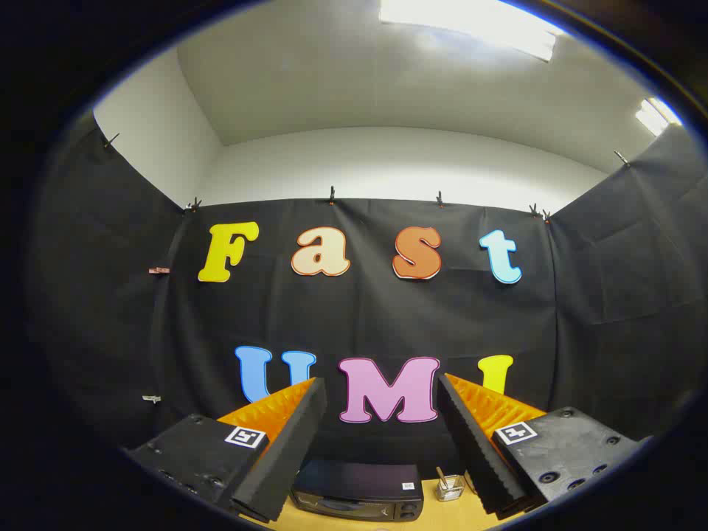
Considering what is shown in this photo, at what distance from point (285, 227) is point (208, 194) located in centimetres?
150.9

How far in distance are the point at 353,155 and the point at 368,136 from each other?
335 mm

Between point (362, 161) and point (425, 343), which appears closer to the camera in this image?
point (425, 343)

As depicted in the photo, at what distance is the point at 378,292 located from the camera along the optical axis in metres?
0.819

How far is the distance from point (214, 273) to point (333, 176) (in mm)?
1185

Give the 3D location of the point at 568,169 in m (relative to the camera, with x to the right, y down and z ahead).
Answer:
(2.208, -1.214, 1.488)

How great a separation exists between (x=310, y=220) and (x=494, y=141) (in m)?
2.011

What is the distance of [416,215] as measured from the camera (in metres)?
0.944

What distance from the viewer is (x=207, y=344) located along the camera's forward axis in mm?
793

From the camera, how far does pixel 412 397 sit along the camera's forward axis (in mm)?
653

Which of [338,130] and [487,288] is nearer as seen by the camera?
[487,288]

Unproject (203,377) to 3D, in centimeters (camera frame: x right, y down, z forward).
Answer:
(-66.0, 52.5, 73.4)

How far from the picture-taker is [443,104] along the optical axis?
57.51 inches

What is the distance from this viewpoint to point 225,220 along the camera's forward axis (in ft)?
3.358

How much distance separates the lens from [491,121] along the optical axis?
1494 millimetres

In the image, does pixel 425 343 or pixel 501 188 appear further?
pixel 501 188

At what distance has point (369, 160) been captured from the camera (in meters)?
1.688
